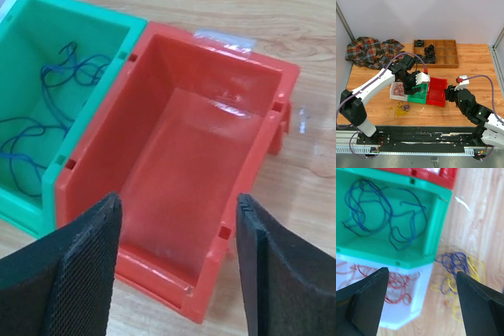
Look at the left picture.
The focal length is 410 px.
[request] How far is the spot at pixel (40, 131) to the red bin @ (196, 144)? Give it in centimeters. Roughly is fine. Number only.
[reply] 15
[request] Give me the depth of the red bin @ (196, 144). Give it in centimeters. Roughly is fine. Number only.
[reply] 34
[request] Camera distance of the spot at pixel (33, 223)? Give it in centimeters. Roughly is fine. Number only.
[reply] 31
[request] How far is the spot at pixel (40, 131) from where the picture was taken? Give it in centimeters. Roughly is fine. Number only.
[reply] 38
